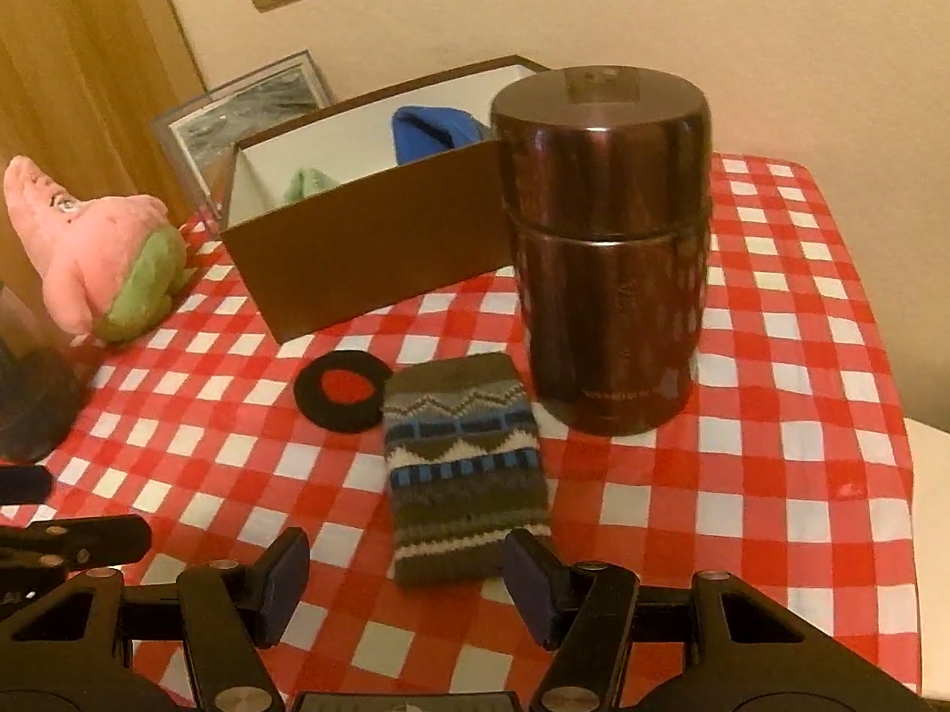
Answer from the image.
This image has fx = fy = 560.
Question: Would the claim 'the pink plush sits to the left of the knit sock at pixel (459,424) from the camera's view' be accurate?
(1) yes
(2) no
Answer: (1)

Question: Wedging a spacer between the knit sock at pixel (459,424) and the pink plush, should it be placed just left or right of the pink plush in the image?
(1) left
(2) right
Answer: (2)

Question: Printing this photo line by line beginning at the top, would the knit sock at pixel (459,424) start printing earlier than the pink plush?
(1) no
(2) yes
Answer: (1)

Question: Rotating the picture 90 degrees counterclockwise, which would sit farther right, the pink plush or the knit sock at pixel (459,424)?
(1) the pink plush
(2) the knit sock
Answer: (2)

